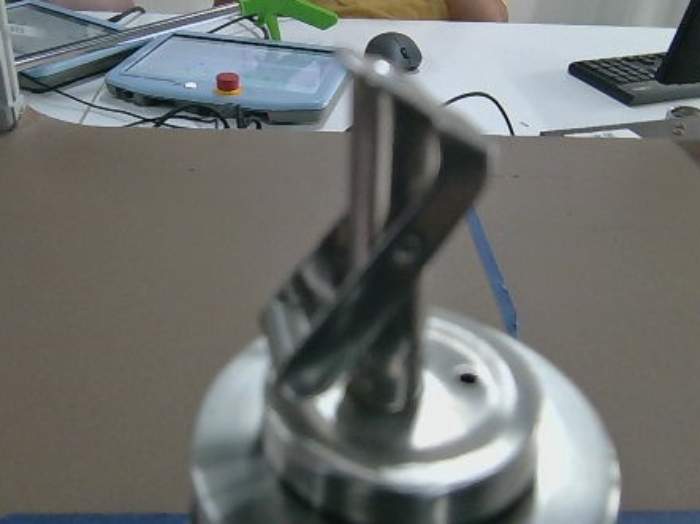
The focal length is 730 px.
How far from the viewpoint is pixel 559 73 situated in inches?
43.43

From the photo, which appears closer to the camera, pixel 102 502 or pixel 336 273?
pixel 336 273

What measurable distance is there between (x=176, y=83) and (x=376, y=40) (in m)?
0.342

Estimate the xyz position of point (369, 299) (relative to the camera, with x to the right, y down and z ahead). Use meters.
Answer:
(0.004, 0.009, 0.167)

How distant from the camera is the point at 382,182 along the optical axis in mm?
155

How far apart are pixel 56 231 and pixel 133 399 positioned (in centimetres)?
17.5

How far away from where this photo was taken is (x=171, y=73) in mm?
937

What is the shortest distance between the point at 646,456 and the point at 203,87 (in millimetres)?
704

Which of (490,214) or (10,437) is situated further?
(490,214)

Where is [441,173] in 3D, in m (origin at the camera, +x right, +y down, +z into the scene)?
(0.018, -0.018, 0.149)

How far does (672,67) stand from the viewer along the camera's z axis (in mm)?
697

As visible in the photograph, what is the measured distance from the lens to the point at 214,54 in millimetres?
1011

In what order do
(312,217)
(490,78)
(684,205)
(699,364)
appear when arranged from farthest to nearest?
(490,78), (684,205), (312,217), (699,364)

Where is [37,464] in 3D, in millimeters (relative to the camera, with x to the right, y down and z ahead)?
(-145, 94, 338)

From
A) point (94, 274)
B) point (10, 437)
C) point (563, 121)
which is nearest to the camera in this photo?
point (10, 437)

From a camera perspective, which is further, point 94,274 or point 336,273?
point 94,274

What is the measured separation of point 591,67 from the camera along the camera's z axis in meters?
1.089

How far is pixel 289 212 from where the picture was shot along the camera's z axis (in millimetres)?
537

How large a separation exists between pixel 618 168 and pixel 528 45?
65.0cm

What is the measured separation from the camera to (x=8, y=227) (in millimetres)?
495

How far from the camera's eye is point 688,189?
23.94 inches

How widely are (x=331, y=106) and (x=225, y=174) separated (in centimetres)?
37.9

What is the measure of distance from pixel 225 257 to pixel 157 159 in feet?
0.503
